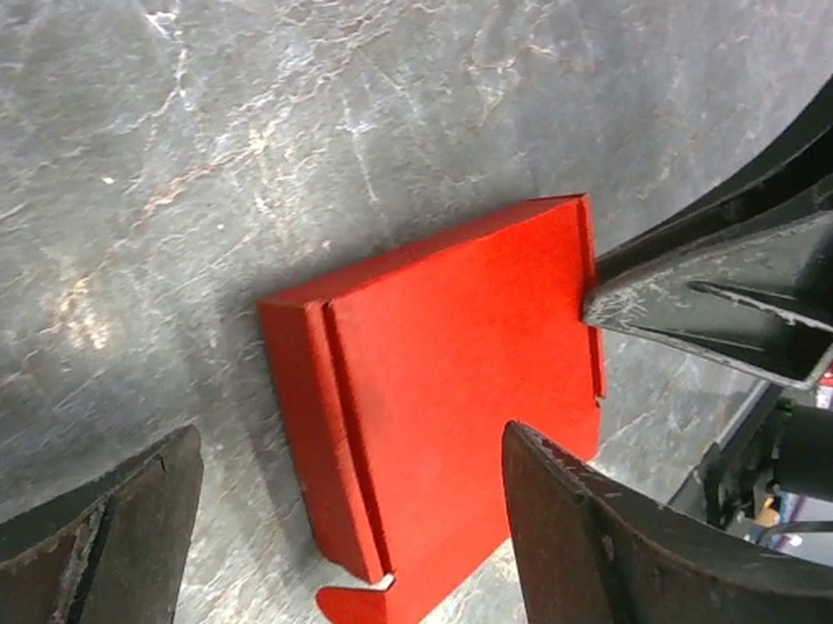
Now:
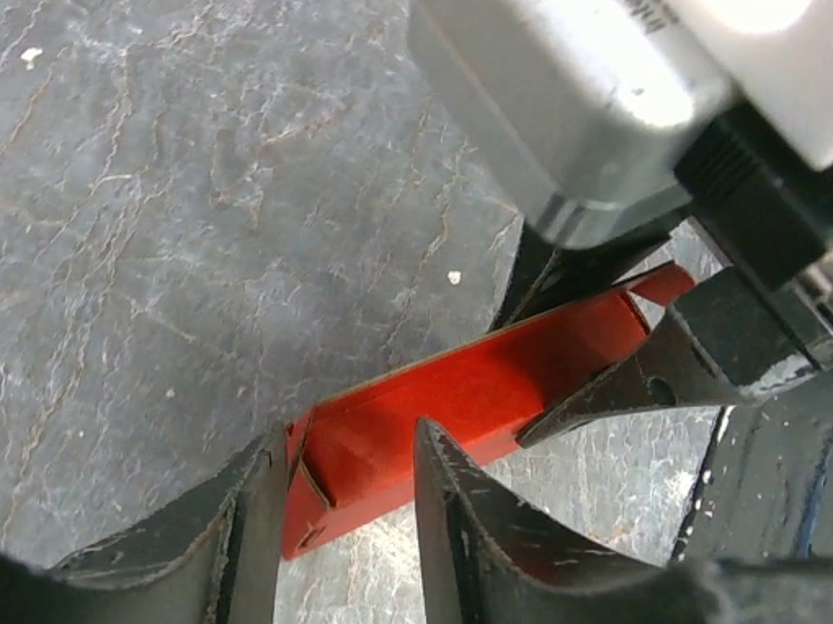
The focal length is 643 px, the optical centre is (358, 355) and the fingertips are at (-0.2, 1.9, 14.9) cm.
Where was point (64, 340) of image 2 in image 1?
[262, 97]
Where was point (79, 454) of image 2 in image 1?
[205, 249]
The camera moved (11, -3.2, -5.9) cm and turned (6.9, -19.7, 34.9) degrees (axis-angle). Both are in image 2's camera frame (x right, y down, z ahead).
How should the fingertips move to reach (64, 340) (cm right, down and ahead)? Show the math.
Match in image 1: (262, 97)
Lens distortion: small
With the camera's turn undone = (262, 97) rotated by (-6.9, 19.7, -34.9) degrees = (370, 216)
Disparity in x = 370 − 64 = 306 px
Pixels from centre = 370 − 358 = 12 px
Depth = (focal length × move right − pixels from centre × move ahead) ÷ disparity = (643 × 11 − 12 × (-5.9)) ÷ 306 = (7073 − (-70.8)) ÷ 306 = 7143.8 ÷ 306 = 23.3 cm
Right of the camera = (x − centre x) × depth ÷ focal length = (64 − 358) × 23.3 ÷ 643 = -10.7 cm
Down from the camera = (y − centre y) × depth ÷ focal length = (340 − 355) × 23.3 ÷ 643 = -0.5 cm
Offset = (right, down, depth) − fingertips = (-10.7, -0.5, 23.3) − (-0.2, 1.9, 14.9) = (-10.5, -2.4, 8.4) cm
Would closing now pinch that exact spot? no
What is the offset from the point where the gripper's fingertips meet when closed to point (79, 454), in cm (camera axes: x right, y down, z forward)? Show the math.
Match in image 1: (205, 249)
Lens distortion: small
With the camera's turn undone = (205, 249) rotated by (-6.9, 19.7, -34.9) degrees = (407, 363)
Disparity in x = 407 − 79 = 328 px
Pixels from centre = 407 − 358 = 49 px
Depth = (focal length × move right − pixels from centre × move ahead) ÷ disparity = (643 × 11 − 49 × (-5.9)) ÷ 328 = (7073 − (-289.1)) ÷ 328 = 7362.1 ÷ 328 = 22.4 cm
Right of the camera = (x − centre x) × depth ÷ focal length = (79 − 358) × 22.4 ÷ 643 = -9.7 cm
Down from the camera = (y − centre y) × depth ÷ focal length = (454 − 355) × 22.4 ÷ 643 = 3.4 cm
Offset = (right, down, depth) − fingertips = (-9.7, 3.4, 22.4) − (-0.2, 1.9, 14.9) = (-9.5, 1.5, 7.5) cm
Would closing now pinch that exact spot? no
